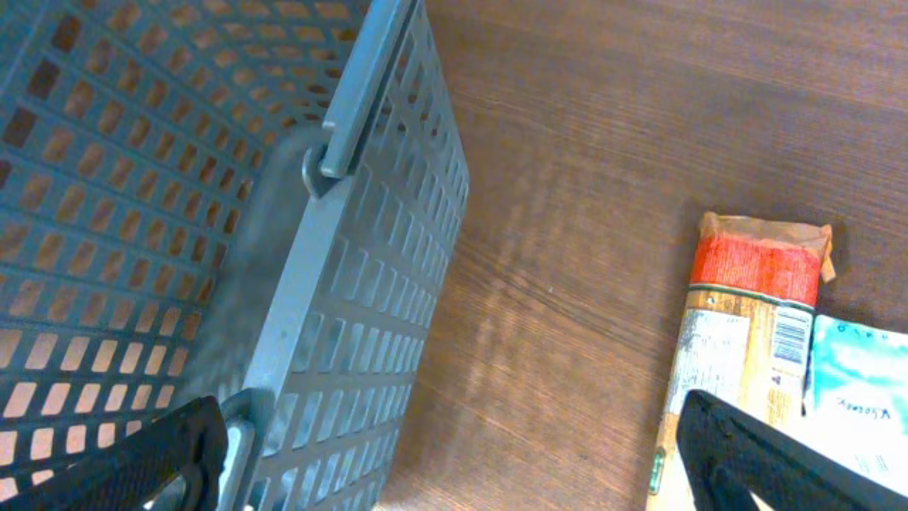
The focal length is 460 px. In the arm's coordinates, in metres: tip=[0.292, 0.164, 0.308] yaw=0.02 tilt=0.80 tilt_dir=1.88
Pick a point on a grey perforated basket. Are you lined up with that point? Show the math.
Grey perforated basket: pixel (200, 283)
Where the gripper would land if lowered straight down: (558, 406)
Offset right in the picture: about -0.332 m
Offset up in the picture: about 0.109 m
Picture right, in the arm's axes = (cos(yaw), sin(yaw)) = (cos(0.02), sin(0.02)) = (1.000, 0.020)
Picture up, in the arm's axes = (-sin(yaw), cos(yaw)) = (-0.020, 1.000)
Move = offset right * picture right + offset up * picture up = -0.332 * (1.000, 0.020) + 0.109 * (-0.020, 1.000) = (-0.334, 0.102) m
Goal = tip + move = (0.292, 0.164) + (-0.334, 0.102) = (-0.042, 0.266) m
Distance to move = sqrt((-0.334)^2 + 0.102^2) = 0.349 m
Lined up (within 0.02 m)? 0.349 >= 0.02, so no
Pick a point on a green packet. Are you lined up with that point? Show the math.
Green packet: pixel (856, 396)
Where the gripper would land if lowered straight down: (558, 406)
Offset right in the picture: about 0.208 m
Offset up in the picture: about 0.009 m
Picture right, in the arm's axes = (cos(yaw), sin(yaw)) = (cos(0.02), sin(0.02)) = (1.000, 0.020)
Picture up, in the arm's axes = (-sin(yaw), cos(yaw)) = (-0.020, 1.000)
Move = offset right * picture right + offset up * picture up = 0.208 * (1.000, 0.020) + 0.009 * (-0.020, 1.000) = (0.208, 0.013) m
Goal = tip + move = (0.292, 0.164) + (0.208, 0.013) = (0.500, 0.177) m
Distance to move = sqrt(0.208^2 + 0.013^2) = 0.208 m
Lined up (within 0.02 m)? 0.208 >= 0.02, so no
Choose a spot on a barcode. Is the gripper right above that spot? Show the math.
Barcode: pixel (792, 320)
Where the gripper would land if lowered straight down: (558, 406)
Offset right in the picture: about 0.171 m
Offset up in the picture: about 0.062 m
Picture right, in the arm's axes = (cos(yaw), sin(yaw)) = (cos(0.02), sin(0.02)) = (1.000, 0.020)
Picture up, in the arm's axes = (-sin(yaw), cos(yaw)) = (-0.020, 1.000)
Move = offset right * picture right + offset up * picture up = 0.171 * (1.000, 0.020) + 0.062 * (-0.020, 1.000) = (0.170, 0.065) m
Goal = tip + move = (0.292, 0.164) + (0.170, 0.065) = (0.462, 0.229) m
Distance to move = sqrt(0.170^2 + 0.065^2) = 0.182 m
Lined up (within 0.02 m)? 0.182 >= 0.02, so no
